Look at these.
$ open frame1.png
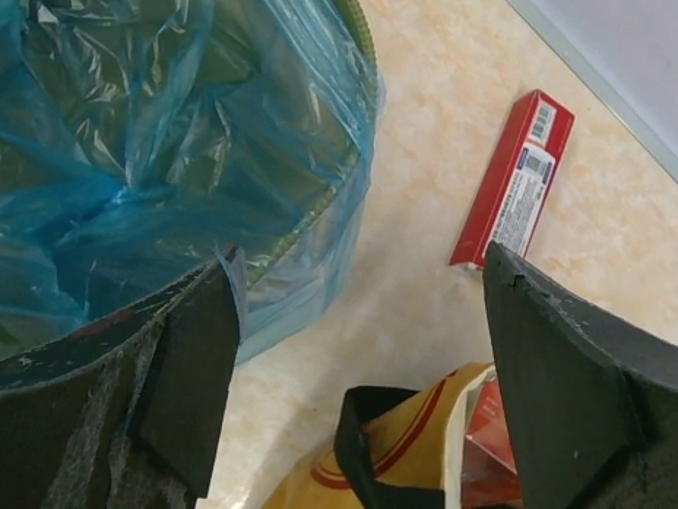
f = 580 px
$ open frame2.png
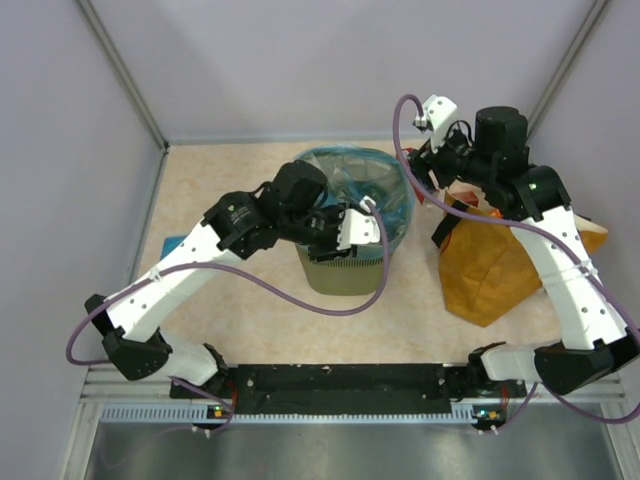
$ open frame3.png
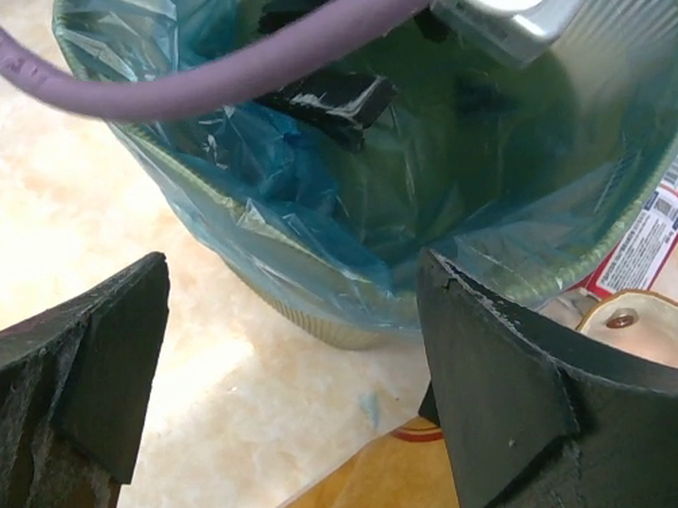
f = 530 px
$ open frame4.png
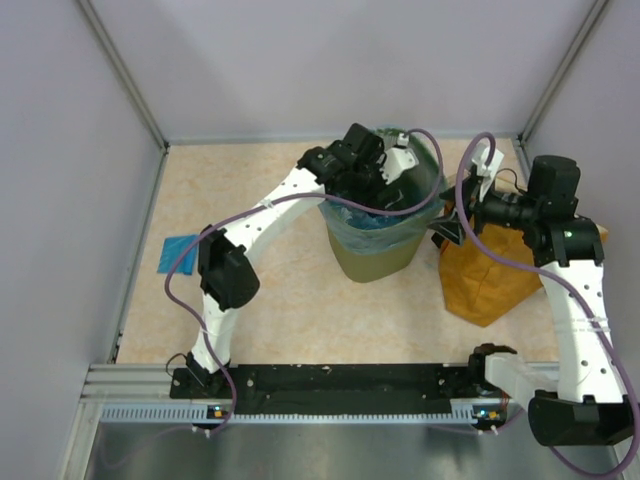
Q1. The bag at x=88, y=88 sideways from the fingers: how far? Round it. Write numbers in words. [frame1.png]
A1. Thirteen centimetres to the left.

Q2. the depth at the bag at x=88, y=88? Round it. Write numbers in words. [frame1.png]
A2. Twenty-six centimetres.

